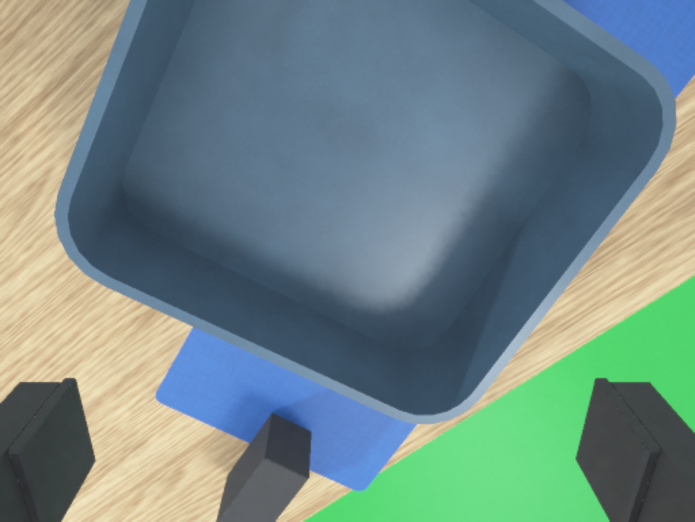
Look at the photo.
the surface at column 354, row 328 range from camera (cm): 39.9
the box at column 268, row 473 camera distance (cm): 38.5
range to the bin at column 361, row 180 (cm): 35.7
real distance the bin at column 361, row 180 to the surface at column 417, row 186 (cm): 3.9
the surface at column 200, row 25 distance to camera (cm): 31.9
estimated 3D distance, the box at column 268, row 473 to the surface at column 354, row 328 (cm): 12.4
closer to camera (the surface at column 315, row 341 vs the surface at column 246, row 377): surface at column 315, row 341
farther one between the surface at column 75, row 185 and the surface at column 417, row 186: surface at column 417, row 186
